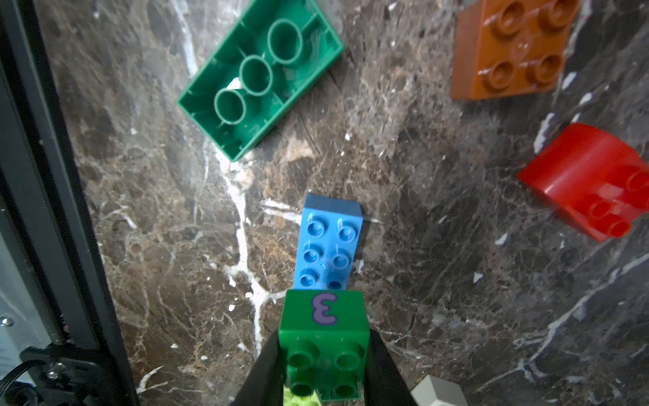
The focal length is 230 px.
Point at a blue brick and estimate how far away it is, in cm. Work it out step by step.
Pixel: (332, 217)
Edges: (298, 240), (356, 249)
Size in pixels = sqrt((356 - 298)^2 + (249 - 240)^2) = 59 px
Real size ≈ 3.1 cm
Distance = focal length * real size / size in pixels = 230 * 3.1 / 59 = 12.1 cm
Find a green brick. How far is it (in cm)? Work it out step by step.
Pixel: (323, 336)
Edges: (280, 345), (367, 346)
Size in pixels = sqrt((367 - 280)^2 + (346 - 345)^2) = 87 px
Real size ≈ 3.0 cm
Distance = focal length * real size / size in pixels = 230 * 3.0 / 87 = 7.9 cm
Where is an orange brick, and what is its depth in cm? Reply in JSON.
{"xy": [510, 34], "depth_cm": 8.5}
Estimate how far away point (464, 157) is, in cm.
12.1
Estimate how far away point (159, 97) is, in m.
0.115
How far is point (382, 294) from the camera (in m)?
0.161
